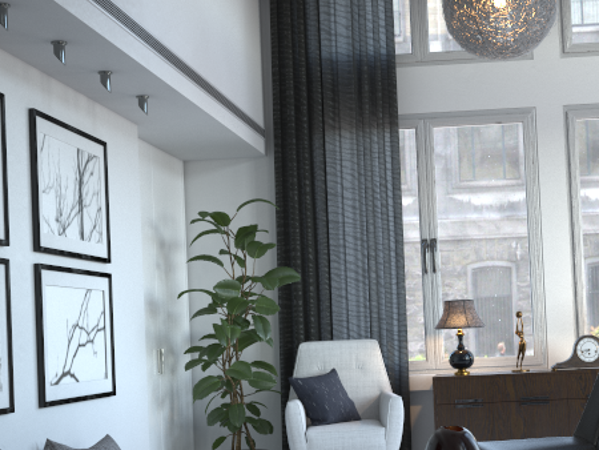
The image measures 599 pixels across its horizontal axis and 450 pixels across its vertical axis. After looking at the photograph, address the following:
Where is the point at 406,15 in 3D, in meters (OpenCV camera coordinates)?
(0.62, -1.20, 6.79)

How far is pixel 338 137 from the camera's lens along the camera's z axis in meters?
6.66

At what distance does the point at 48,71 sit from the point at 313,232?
2344 mm

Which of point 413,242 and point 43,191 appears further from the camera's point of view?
point 413,242

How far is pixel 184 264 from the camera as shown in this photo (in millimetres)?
6818

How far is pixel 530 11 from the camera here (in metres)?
5.32

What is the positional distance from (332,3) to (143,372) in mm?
2425

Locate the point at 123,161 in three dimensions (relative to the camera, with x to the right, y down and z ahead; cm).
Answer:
(-79, -28, 551)

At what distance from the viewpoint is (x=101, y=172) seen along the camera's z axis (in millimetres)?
5159

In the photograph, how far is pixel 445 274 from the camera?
6623mm

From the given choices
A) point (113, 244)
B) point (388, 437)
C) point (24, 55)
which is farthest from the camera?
point (388, 437)

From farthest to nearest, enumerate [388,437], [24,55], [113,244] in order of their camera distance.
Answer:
[388,437], [113,244], [24,55]

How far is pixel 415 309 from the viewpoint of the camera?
6.63 m

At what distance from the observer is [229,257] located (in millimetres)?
6822

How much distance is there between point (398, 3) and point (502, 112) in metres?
0.87

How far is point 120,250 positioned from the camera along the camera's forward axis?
539cm

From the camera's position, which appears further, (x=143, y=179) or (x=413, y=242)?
(x=413, y=242)

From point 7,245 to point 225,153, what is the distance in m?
2.65

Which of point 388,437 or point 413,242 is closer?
point 388,437

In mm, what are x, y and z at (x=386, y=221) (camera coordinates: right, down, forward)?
(485, -19, 6560)

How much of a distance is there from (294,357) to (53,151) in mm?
2395

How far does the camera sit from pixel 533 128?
6.59 m

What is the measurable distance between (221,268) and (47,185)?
237cm
